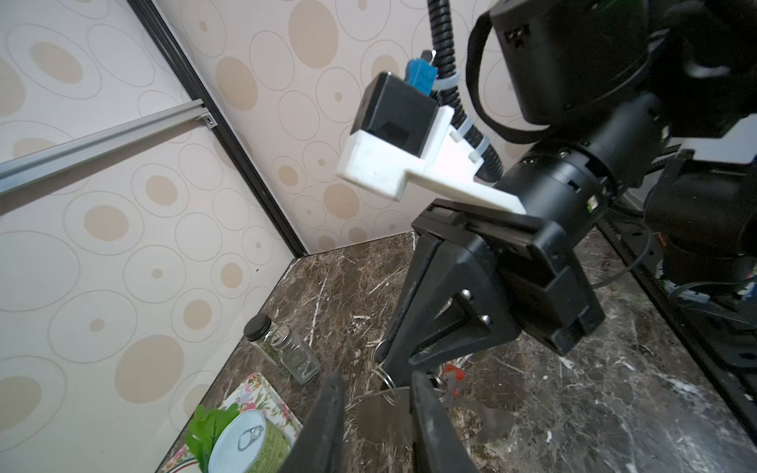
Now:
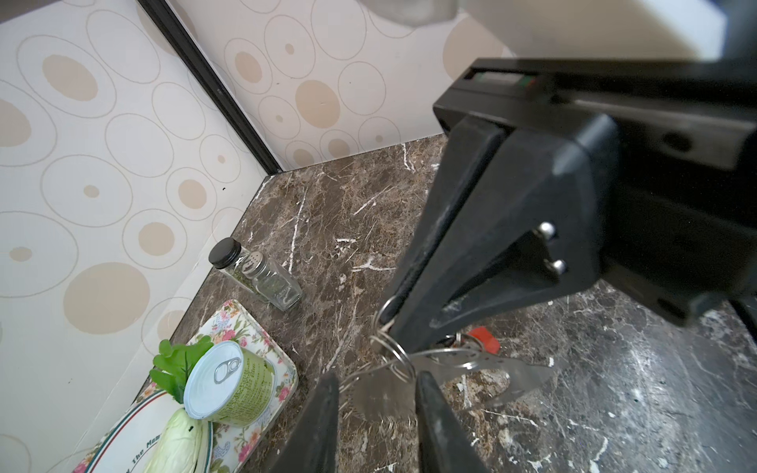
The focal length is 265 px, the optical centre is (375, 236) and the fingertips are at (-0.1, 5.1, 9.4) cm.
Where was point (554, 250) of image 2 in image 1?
[476, 307]
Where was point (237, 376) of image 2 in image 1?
[259, 444]
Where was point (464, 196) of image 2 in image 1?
[422, 276]
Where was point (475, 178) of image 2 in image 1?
[427, 266]
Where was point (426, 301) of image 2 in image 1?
[404, 341]
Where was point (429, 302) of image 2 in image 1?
[406, 341]
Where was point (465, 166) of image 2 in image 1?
[423, 260]
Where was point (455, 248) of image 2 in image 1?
[417, 305]
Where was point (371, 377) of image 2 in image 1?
[371, 400]
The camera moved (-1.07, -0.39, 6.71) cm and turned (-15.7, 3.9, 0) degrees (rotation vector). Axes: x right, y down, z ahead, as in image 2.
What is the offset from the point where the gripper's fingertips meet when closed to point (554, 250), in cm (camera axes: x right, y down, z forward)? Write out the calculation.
Same point in image 1: (476, 307)
Lens distortion: small
Without the rotation = (476, 307) rotated by (15.7, -3.9, 0) degrees = (453, 232)
Parallax in x = 453 − 554 = -101 px
Pixels from centre = 453 − 375 = 78 px
Depth = (focal length × move right − pixels from centre × move ahead) ÷ parallax = (265 × (-1.07) − 78 × 6.71) ÷ (-101) = (-283.55 − 523.38) ÷ (-101) = -806.93 ÷ (-101) = 8.0 cm
Right of the camera = (x − centre x) × depth ÷ focal length = (554 − 375) × 8.0 ÷ 265 = 5.4 cm
Down from the camera = (y − centre y) × depth ÷ focal length = (250 − 236) × 8.0 ÷ 265 = 0.4 cm
Offset = (right, down, depth) − fingertips = (5.4, 0.4, 8.0) − (-0.1, 5.1, 9.4) = (5.5, -4.7, -1.4) cm
Would closing now pinch that exact spot? no
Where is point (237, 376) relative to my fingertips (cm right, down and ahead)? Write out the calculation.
Same point in image 1: (259, 444)
Lens distortion: small, but non-square pixels can throw off triangulation
Estimated depth ≈ 28.4 cm
Right of the camera ≈ -14.7 cm
Down from the camera ≈ 14.0 cm
Offset = (right, down, depth) − fingertips = (-14.7, 14.0, 28.4) − (-0.1, 5.1, 9.4) = (-14.6, 8.9, 19.0) cm
Would closing now pinch that exact spot? no
